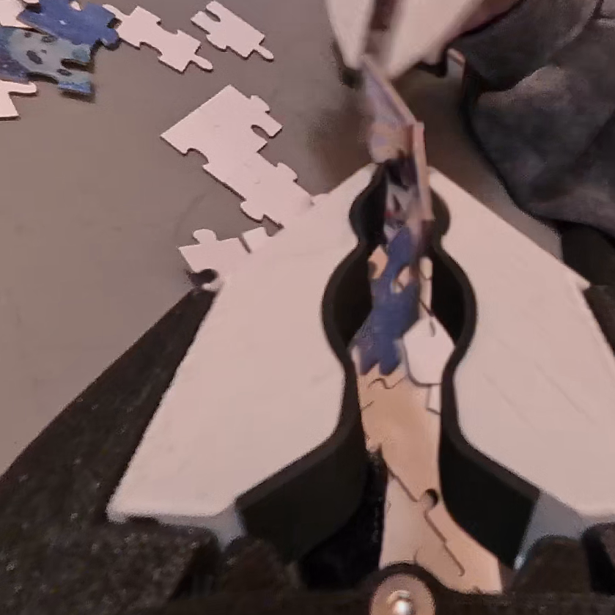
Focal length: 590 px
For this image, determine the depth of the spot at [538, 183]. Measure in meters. From the viewpoint of this photo, the spot at [538, 183] is 0.345 m away.
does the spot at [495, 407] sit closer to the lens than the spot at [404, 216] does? Yes.
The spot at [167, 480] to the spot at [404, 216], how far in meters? distance from the spot at [167, 480] to the spot at [404, 216] is roughly 0.072 m
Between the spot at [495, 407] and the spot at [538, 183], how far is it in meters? Measured point to point, the spot at [538, 183] and the spot at [495, 407] are 0.312 m apart.
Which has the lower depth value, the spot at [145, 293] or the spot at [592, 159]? Between the spot at [145, 293] and the spot at [592, 159], the one closer to the camera is the spot at [145, 293].
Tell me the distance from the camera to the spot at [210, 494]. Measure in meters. The distance between the lens and the spot at [210, 494] is 0.071 m.
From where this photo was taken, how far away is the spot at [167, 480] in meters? In camera coordinates, the spot at [167, 480] has a depth of 0.073 m.
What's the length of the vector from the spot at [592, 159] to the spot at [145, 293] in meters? The estimated distance from the spot at [145, 293] to the spot at [592, 159] is 0.283 m.
